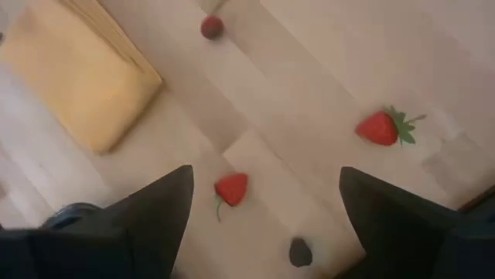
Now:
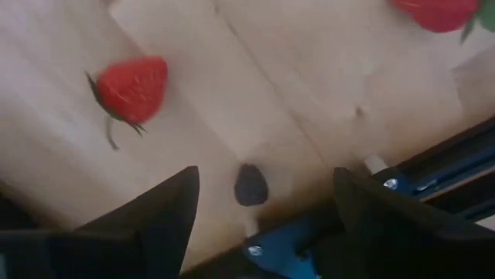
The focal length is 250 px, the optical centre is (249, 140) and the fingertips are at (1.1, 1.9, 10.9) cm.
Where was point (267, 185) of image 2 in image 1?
[310, 251]
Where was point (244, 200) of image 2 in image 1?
[296, 262]
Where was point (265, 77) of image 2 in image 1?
[299, 180]
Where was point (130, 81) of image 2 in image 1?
[230, 184]
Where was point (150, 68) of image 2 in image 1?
[239, 178]
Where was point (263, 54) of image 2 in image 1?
[296, 167]
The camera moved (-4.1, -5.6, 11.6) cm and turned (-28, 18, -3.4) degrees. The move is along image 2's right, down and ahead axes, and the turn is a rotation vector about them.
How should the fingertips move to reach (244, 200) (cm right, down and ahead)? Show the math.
Match in image 1: (296, 262)
Lens distortion: small
Without the rotation = (296, 262) rotated by (28, -18, 3.4) degrees = (211, 130)
Shift in y = 130 - 200 = -70 px
Pixels from centre = 130 - 140 = -10 px
Depth = (focal length * move down - pixels from centre * move ahead) / shift = (250 * (-5.6) - (-10) * 11.6) / (-70) = (-1400 - (-116)) / (-70) = -1284 / (-70) = 18.3 cm
Right of the camera = (x - centre x) * depth / focal length = (244 - 249) * 18.3 / 250 = -0.4 cm
Down from the camera = (y - centre y) * depth / focal length = (200 - 140) * 18.3 / 250 = 4.4 cm
Offset = (right, down, depth) - fingertips = (-0.4, 4.4, 18.3) - (1.1, 1.9, 10.9) = (-1.5, 2.5, 7.4) cm
Between the fingers? no
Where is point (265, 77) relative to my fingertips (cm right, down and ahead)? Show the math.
Match in image 1: (299, 180)
Lens distortion: small
Without the rotation = (299, 180) rotated by (28, -18, 3.4) degrees = (220, 54)
Shift in x = 220 - 265 = -45 px
Pixels from centre = 220 - 249 = -29 px
Depth = (focal length * move right - pixels from centre * move ahead) / shift = (250 * (-4.1) - (-29) * 11.6) / (-45) = (-1025 - (-336.4)) / (-45) = -688.6 / (-45) = 15.3 cm
Right of the camera = (x - centre x) * depth / focal length = (265 - 249) * 15.3 / 250 = 1.0 cm
Down from the camera = (y - centre y) * depth / focal length = (77 - 140) * 15.3 / 250 = -3.9 cm
Offset = (right, down, depth) - fingertips = (1.0, -3.9, 15.3) - (1.1, 1.9, 10.9) = (-0.1, -5.8, 4.4) cm
Between the fingers? no
